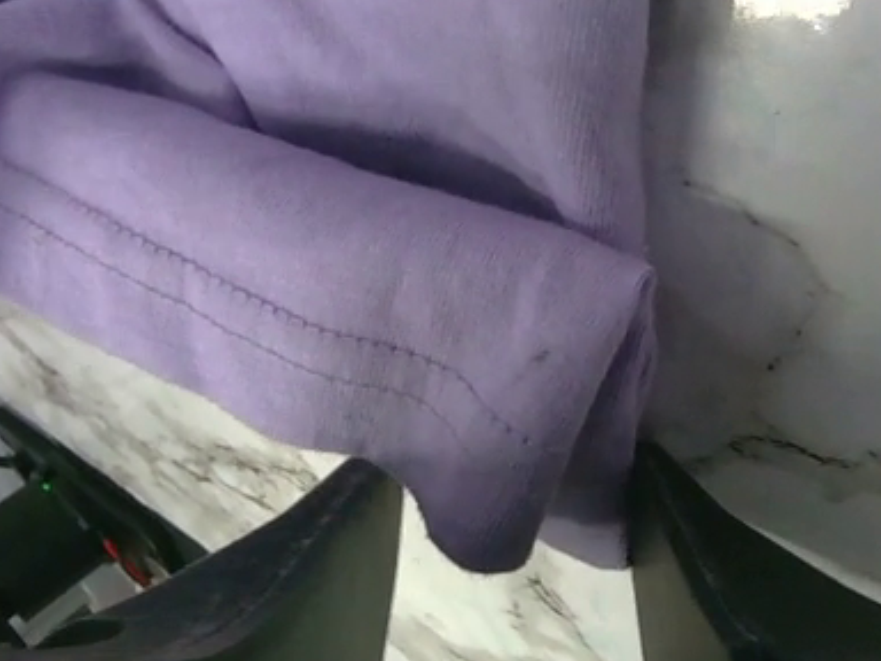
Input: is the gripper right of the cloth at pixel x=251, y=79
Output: yes
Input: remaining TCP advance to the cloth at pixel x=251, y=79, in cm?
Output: around 3.2 cm
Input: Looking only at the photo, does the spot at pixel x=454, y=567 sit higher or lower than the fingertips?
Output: lower
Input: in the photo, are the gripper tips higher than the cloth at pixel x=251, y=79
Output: no
